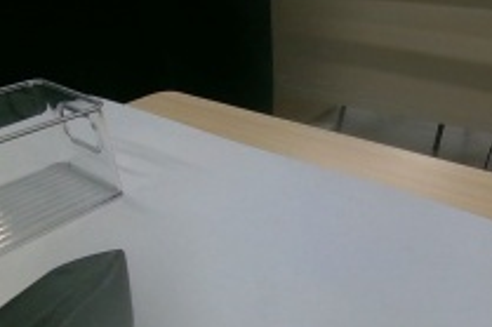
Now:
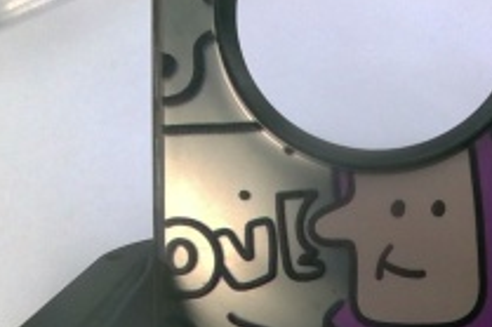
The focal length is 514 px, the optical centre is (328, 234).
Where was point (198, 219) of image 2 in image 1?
out of view
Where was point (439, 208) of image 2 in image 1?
out of view
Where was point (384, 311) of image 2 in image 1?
out of view
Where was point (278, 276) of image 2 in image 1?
out of view
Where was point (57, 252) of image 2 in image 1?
out of view
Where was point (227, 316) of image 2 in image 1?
out of view
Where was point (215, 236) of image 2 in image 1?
out of view
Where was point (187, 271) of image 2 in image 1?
out of view
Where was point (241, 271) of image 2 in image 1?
out of view
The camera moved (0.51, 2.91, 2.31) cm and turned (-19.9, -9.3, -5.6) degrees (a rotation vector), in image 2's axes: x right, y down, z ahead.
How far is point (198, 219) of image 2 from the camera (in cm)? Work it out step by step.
In image 1: out of view, so can't triangulate
Estimated depth ≈ 7.8 cm
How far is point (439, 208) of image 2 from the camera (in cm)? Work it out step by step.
In image 1: out of view, so can't triangulate
Estimated depth ≈ 7.7 cm
